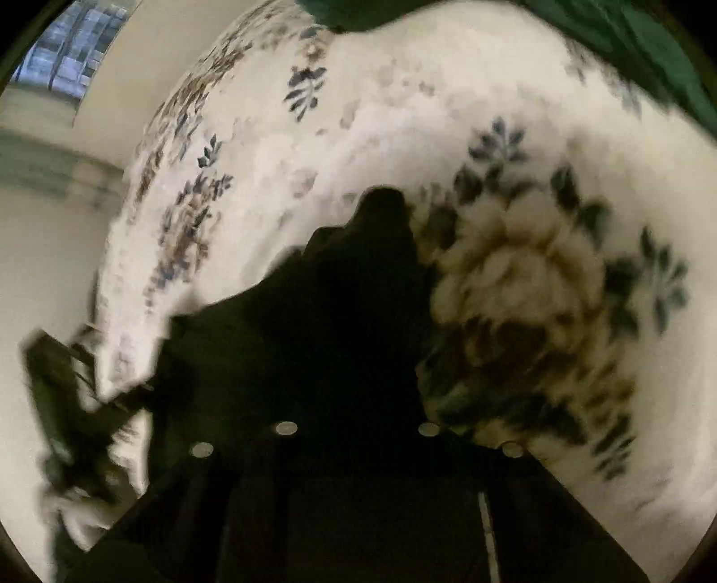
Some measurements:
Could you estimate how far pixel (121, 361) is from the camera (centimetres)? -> The depth is 43 cm.
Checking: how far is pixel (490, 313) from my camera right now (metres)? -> 0.14 m or so.
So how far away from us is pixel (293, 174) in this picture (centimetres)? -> Approximately 22 cm.
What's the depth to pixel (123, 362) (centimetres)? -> Roughly 42 cm.
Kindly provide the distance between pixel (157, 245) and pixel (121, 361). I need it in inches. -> They're about 11 in apart.
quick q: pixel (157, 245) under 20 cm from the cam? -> no
